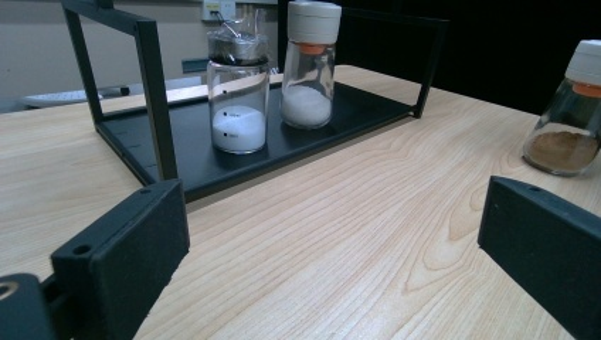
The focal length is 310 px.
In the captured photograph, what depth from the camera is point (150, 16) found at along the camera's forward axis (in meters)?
1.50

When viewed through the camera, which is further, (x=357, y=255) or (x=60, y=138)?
(x=60, y=138)

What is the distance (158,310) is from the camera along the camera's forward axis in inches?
7.95

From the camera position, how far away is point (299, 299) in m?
0.22

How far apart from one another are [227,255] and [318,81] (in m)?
0.26

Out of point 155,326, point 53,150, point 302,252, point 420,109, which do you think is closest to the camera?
point 155,326

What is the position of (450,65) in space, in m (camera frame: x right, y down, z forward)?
(0.481, -0.337, 0.985)

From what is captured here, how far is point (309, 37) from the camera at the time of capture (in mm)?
380

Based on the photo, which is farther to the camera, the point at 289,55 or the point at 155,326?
the point at 289,55

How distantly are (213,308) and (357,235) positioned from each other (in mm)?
136

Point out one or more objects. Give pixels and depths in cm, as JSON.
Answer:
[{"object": "cap", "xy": [313, 23], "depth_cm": 37.2}, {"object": "brown jar", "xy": [571, 112], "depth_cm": 36.1}]

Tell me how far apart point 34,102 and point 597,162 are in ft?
6.29

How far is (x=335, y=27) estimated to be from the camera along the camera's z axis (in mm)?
387

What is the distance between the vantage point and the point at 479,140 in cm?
47.8

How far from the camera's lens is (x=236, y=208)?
11.82 inches

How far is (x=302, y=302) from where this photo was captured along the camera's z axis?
216mm

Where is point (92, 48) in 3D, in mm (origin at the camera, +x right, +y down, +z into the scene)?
(-950, -558, 1397)

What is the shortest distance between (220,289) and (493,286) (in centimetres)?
20.9
